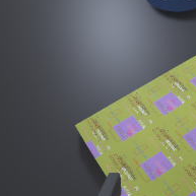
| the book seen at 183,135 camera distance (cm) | 26 |
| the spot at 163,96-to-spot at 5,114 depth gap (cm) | 6 |
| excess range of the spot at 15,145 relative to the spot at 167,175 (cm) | 7 |
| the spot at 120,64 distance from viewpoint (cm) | 35 |
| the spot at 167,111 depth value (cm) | 28 |
